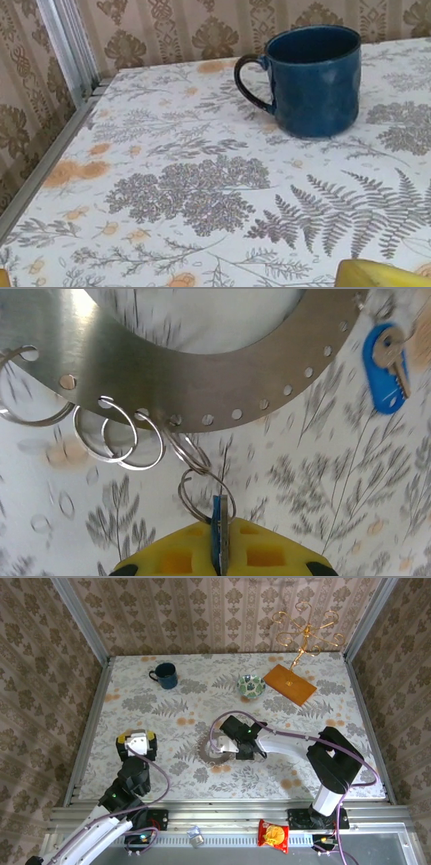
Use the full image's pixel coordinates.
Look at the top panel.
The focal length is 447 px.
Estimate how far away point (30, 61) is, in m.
0.614
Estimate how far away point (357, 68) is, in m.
0.406
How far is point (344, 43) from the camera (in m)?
0.434
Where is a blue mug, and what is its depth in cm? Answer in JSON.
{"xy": [309, 77], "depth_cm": 39.5}
